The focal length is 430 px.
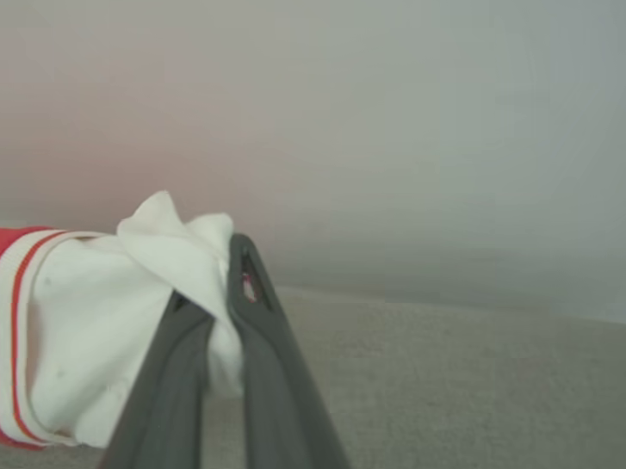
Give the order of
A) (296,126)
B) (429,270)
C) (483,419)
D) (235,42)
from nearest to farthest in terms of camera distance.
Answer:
(483,419) → (235,42) → (296,126) → (429,270)

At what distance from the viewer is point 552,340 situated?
29.6 centimetres

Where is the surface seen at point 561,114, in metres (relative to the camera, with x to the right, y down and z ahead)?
(0.191, -0.095, 0.370)

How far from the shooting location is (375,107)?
0.360 meters

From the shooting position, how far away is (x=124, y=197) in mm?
423

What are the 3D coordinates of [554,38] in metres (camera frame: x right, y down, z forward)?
(0.165, -0.137, 0.325)

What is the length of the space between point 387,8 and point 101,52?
8.71 inches

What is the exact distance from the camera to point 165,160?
1.287 ft

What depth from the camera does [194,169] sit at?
15.74 inches

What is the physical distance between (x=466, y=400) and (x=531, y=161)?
23.8cm

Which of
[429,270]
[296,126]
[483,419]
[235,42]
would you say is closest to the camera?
[483,419]

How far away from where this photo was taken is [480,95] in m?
0.355

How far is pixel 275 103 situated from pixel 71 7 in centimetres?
17.7

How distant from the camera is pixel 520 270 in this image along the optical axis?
0.500 metres

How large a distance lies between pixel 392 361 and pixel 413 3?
23.7 cm

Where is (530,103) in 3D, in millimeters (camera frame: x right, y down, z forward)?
(165, -102, 362)

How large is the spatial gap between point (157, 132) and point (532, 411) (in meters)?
0.341

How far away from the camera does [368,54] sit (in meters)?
0.327

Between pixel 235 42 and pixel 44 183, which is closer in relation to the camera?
pixel 235 42

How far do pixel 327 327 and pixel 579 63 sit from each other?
26.4 cm

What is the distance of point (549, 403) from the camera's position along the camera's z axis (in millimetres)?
261

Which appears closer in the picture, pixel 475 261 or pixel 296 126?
pixel 296 126

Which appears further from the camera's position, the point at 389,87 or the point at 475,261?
the point at 475,261
